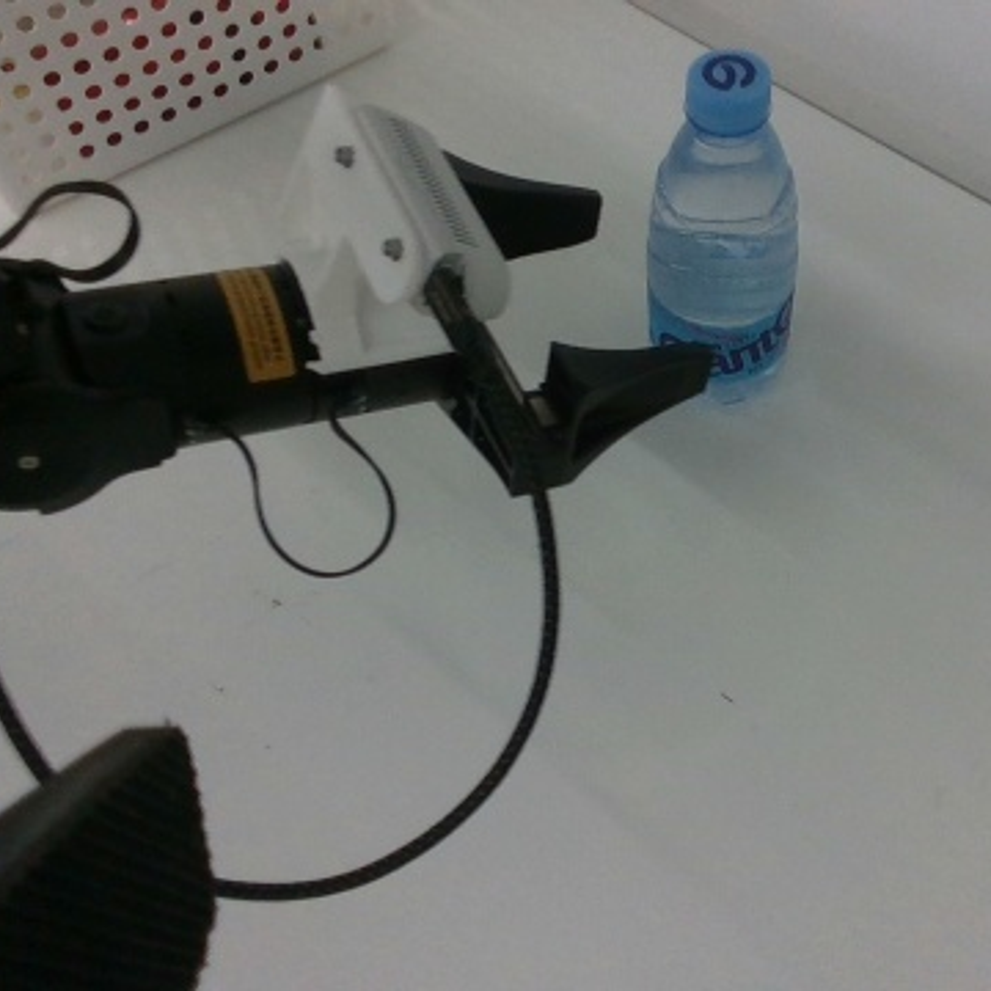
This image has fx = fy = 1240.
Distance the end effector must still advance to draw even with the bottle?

40.6cm

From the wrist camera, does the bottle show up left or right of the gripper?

right

